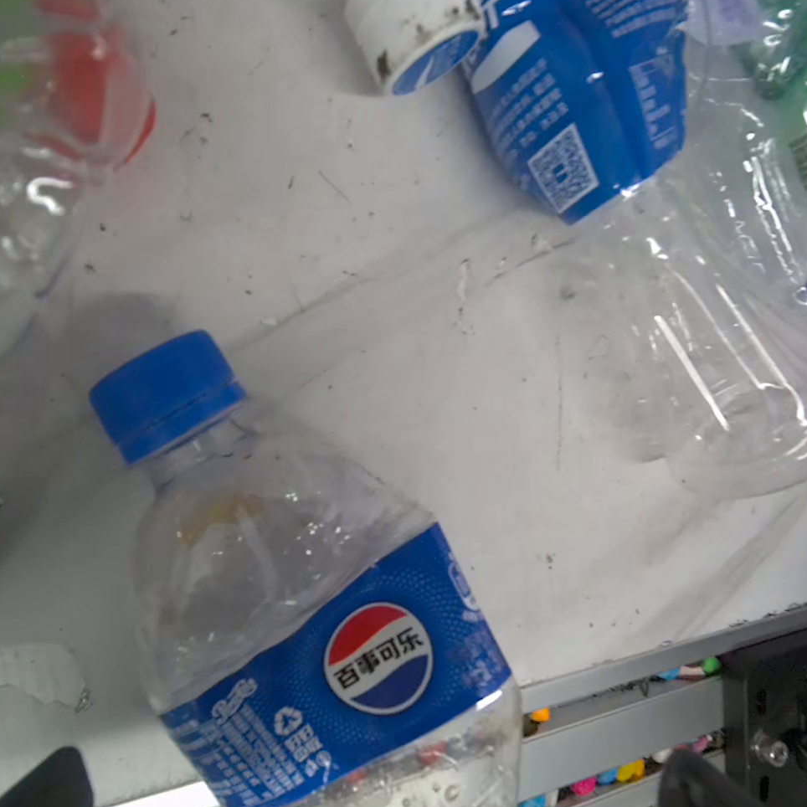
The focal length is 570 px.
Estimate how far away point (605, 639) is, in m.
0.21
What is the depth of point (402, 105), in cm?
17.1
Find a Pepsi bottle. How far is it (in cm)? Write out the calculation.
Pixel: (321, 645)
Endpoints: (159, 715), (458, 567)
Size in the image = sqrt((458 - 159)**2 + (715 - 567)**2) = 334 px
True size ~ 7.8 cm
Distance from the camera = focal length * true size / size in the image = 570 * 7.8 / 334 = 13.3 cm
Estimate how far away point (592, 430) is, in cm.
20.2
